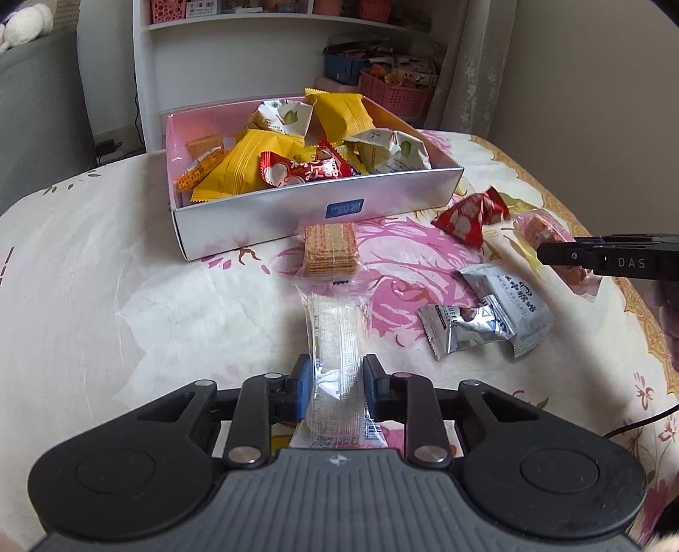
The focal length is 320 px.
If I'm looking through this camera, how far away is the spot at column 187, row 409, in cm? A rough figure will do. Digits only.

7

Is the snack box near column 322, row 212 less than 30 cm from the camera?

yes

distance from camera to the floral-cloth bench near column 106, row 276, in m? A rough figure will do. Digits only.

0.19

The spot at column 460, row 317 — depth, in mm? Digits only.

187

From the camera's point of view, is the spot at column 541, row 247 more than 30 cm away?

no

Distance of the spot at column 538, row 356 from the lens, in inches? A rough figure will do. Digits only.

8

